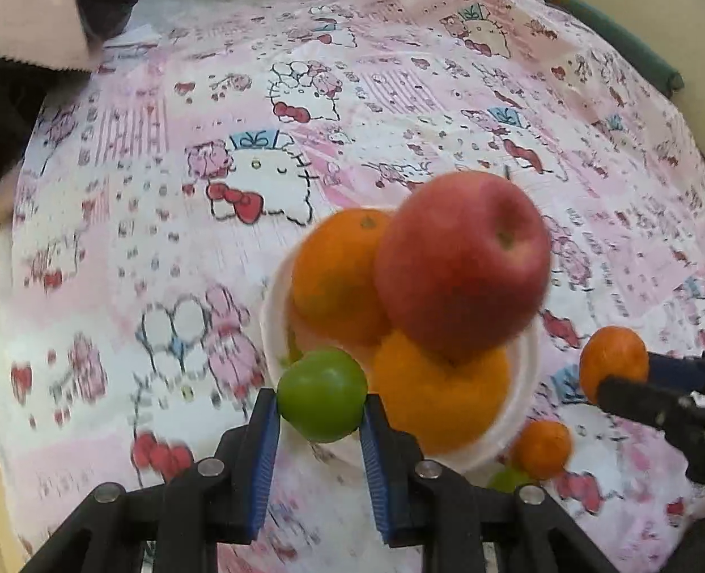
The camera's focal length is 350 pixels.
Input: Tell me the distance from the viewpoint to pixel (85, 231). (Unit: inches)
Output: Roughly 9.1in.
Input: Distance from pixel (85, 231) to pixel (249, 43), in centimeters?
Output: Straight line: 39.6cm.
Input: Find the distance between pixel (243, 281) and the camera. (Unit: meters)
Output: The camera is 0.240m from pixel (243, 281).
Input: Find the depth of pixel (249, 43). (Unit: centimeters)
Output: Roughly 43.2cm.
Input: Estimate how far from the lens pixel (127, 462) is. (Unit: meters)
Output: The depth is 0.155m.
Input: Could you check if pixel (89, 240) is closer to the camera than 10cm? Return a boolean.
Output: False
